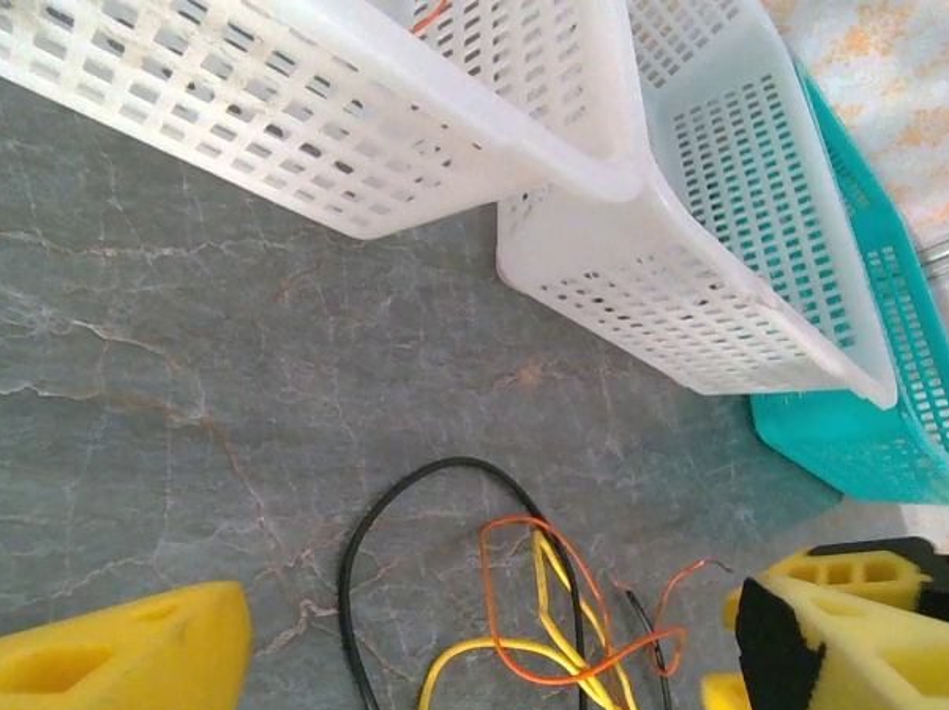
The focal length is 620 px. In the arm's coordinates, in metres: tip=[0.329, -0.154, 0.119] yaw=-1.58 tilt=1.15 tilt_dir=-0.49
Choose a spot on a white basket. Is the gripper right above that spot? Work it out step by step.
White basket: at (376, 130)
Spot straight below the gripper: (201, 652)
Error right in the picture ≈ -0.012 m (as if seen from straight overhead; perspective puts the point's pixel right of the landing spot)
Error up in the picture ≈ 0.120 m
Picture right, in the arm's axes = (cos(yaw), sin(yaw)) = (cos(-1.58), sin(-1.58)) = (-0.009, -1.000)
Picture up, in the arm's axes = (-sin(yaw), cos(yaw)) = (1.000, -0.009)
Move = error right · picture right + error up · picture up = -0.012 · (-0.009, -1.000) + 0.120 · (1.000, -0.009) = (0.120, 0.011) m
Goal = tip + move = (0.329, -0.154) + (0.120, 0.011) = (0.449, -0.143) m
Length of the move = √(0.120² + 0.011²) = 0.121 m
Lined up (within 0.02 m)? 0.121 ≥ 0.02, so no
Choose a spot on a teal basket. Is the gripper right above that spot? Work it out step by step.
Teal basket: at (903, 453)
Spot straight below the gripper: (201, 652)
Error right in the picture ≈ 0.382 m
Error up in the picture ≈ 0.130 m
Picture right, in the arm's axes = (cos(yaw), sin(yaw)) = (cos(-1.58), sin(-1.58)) = (-0.009, -1.000)
Picture up, in the arm's axes = (-sin(yaw), cos(yaw)) = (1.000, -0.009)
Move = error right · picture right + error up · picture up = 0.382 · (-0.009, -1.000) + 0.130 · (1.000, -0.009) = (0.127, -0.383) m
Goal = tip + move = (0.329, -0.154) + (0.127, -0.383) = (0.456, -0.537) m
Length of the move = √(0.127² + (-0.383)²) = 0.404 m
Lined up (within 0.02 m)? 0.404 ≥ 0.02, so no
